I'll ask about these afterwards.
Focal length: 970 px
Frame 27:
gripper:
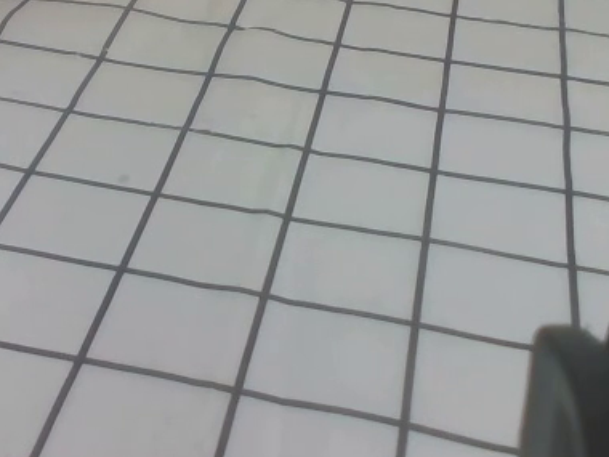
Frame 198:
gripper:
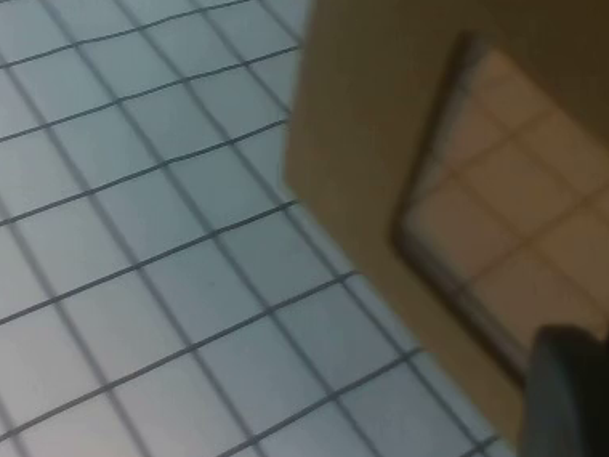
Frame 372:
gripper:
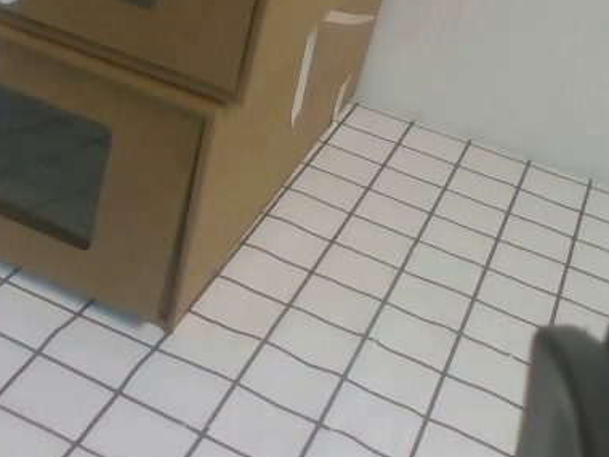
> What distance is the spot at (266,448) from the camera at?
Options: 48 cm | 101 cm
48 cm
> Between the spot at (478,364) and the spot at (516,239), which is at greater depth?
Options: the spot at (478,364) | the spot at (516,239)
the spot at (516,239)
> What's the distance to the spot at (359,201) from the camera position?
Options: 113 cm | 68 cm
68 cm
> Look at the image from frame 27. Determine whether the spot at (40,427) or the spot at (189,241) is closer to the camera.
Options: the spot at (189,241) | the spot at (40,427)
the spot at (40,427)
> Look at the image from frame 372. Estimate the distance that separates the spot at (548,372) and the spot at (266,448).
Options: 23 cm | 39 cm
39 cm
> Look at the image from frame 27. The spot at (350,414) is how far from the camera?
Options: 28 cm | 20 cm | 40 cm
28 cm
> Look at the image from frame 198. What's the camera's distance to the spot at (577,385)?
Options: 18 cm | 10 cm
10 cm
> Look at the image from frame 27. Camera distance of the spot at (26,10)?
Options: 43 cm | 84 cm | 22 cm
43 cm
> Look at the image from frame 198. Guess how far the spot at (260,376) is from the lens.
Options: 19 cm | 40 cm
40 cm
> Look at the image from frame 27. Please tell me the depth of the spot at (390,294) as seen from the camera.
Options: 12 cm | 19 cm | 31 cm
31 cm
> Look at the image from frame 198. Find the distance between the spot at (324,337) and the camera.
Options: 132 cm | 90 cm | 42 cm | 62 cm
42 cm
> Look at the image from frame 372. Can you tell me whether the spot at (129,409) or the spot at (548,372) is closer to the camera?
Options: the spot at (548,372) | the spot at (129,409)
the spot at (548,372)
